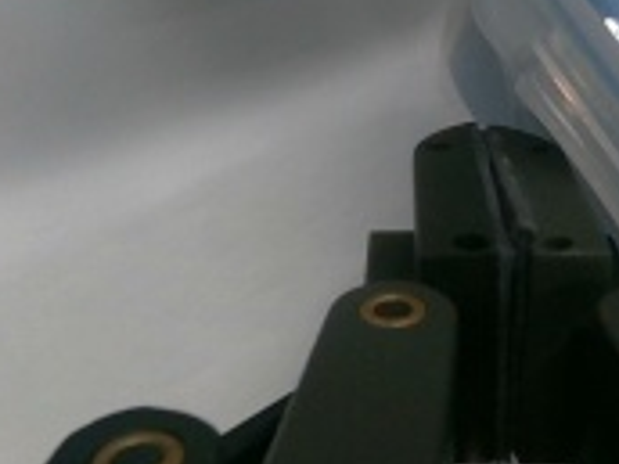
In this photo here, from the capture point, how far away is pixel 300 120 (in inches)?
4.81

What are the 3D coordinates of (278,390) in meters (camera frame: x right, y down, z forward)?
(-0.004, 0.022, 0.109)

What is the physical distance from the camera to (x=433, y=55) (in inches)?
5.02

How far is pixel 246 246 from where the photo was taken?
0.378 ft

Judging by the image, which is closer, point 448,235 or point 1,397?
point 448,235

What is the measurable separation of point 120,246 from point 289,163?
27mm

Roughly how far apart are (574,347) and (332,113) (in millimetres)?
59

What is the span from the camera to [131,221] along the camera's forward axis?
0.380ft

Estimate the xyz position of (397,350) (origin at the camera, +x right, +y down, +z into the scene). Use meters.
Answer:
(0.008, 0.011, 0.071)

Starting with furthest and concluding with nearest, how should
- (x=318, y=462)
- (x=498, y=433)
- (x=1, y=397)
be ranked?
(x=1, y=397)
(x=498, y=433)
(x=318, y=462)

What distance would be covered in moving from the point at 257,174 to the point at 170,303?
23mm

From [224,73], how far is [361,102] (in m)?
0.022

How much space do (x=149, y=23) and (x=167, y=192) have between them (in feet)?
0.096

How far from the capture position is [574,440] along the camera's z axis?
0.263ft

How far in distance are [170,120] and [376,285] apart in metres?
0.054

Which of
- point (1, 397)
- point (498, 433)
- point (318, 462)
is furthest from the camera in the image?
point (1, 397)

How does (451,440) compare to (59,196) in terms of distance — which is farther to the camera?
(59,196)

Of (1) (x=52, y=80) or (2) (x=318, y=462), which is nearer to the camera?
(2) (x=318, y=462)

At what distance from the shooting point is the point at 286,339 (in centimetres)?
11.1

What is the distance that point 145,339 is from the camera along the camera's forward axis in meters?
0.110

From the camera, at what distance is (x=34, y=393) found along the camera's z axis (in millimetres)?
107

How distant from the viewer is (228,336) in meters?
0.111

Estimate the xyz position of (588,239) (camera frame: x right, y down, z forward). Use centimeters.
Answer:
(3.0, 0.1, 8.0)
